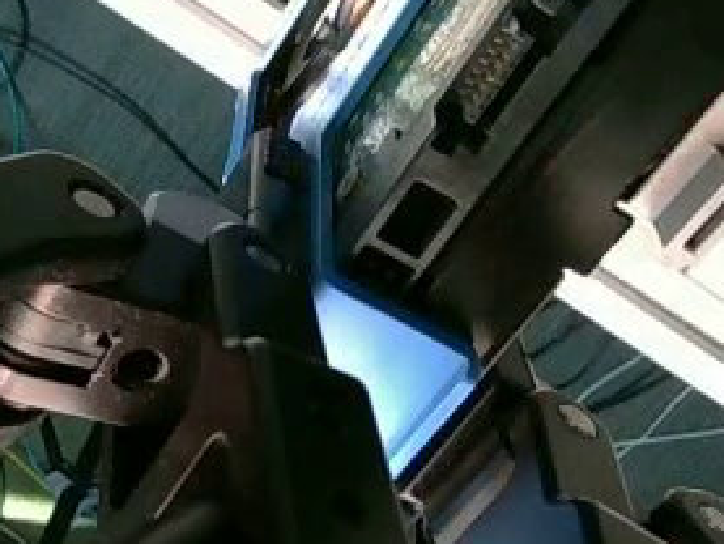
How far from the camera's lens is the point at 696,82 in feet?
0.38

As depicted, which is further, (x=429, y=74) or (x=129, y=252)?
(x=429, y=74)

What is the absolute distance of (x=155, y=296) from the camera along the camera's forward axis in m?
0.11

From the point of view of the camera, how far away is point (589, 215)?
0.12 meters

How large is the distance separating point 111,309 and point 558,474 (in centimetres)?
5.3

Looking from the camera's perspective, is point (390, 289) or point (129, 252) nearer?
point (129, 252)

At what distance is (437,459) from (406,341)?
19 millimetres

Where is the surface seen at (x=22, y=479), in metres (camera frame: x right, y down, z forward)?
(-0.530, 0.324, 1.561)

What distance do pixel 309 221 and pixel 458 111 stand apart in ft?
0.09

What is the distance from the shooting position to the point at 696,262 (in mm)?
381

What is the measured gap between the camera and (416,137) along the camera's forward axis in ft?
0.42

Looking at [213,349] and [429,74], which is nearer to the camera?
[213,349]

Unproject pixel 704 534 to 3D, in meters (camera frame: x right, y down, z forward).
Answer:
(0.039, 0.030, 0.122)

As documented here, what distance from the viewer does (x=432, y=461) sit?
13.8cm

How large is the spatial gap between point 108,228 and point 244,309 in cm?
1.7

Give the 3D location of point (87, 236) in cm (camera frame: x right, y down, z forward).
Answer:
(-2.8, -0.4, 10.4)

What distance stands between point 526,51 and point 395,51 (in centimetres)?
3.5

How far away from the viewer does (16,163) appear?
0.353 feet

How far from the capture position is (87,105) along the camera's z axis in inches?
50.08

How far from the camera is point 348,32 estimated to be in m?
0.18

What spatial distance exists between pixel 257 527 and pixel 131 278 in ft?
0.13
